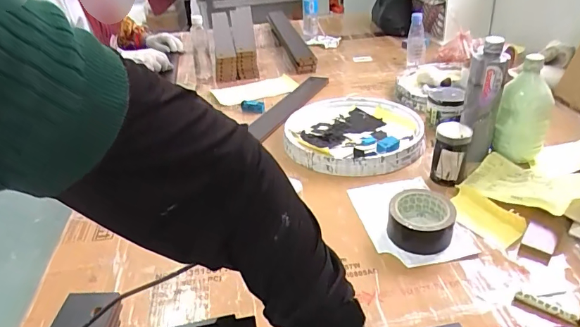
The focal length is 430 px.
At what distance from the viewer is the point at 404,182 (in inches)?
28.85

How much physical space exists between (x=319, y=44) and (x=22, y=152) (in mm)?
1122

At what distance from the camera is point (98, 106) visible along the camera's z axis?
0.216 m

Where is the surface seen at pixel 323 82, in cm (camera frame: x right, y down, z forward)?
(8.6, -20.9, 109.6)

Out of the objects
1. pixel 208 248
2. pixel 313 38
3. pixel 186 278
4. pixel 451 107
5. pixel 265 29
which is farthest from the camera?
pixel 265 29

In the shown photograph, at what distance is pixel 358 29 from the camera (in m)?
1.289

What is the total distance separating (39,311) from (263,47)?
0.949m

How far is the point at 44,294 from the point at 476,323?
0.584m

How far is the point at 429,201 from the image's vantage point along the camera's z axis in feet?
2.133

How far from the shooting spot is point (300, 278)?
0.322 metres

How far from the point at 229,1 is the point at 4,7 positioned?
206.6cm

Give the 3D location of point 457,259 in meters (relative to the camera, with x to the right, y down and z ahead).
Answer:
(0.238, 0.136, 0.604)

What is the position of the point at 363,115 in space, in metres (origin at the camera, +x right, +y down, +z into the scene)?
(0.155, -0.100, 0.900)

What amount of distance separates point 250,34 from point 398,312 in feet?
3.334

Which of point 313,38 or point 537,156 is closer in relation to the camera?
point 537,156

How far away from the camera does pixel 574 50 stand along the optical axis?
890 millimetres

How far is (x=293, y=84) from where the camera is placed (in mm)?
1103

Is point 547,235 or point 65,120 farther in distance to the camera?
point 547,235

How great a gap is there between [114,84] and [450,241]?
0.540 meters

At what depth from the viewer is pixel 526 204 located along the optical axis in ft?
2.125

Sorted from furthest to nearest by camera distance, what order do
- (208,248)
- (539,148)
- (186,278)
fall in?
(539,148) → (186,278) → (208,248)

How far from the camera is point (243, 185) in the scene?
0.977 feet

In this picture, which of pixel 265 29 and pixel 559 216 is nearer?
pixel 559 216
